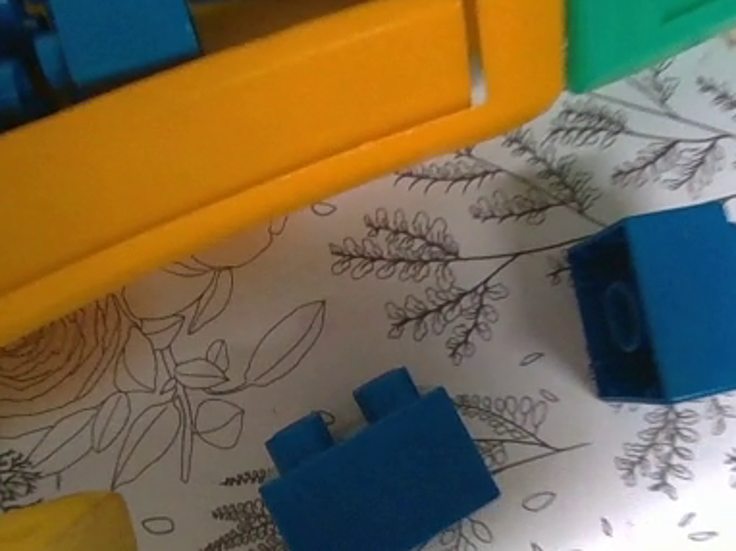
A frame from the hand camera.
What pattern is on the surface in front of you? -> It has dark line drawings of leaves, branches and a flower on white.
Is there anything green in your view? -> Yes, at the top right.
Quick one: pixel (135,453) or the yellow-orange container at pixel (199,151), which is farther out from the camera? -> pixel (135,453)
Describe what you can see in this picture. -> Blue toy bricks lie on a white surface printed with plant drawings, next to a large yellow-orange plastic object with more blue pieces behind its edge and a green part at the top right.
how far behind pixel (440,515), depth-wise, is pixel (513,182)? -> 3.9 cm
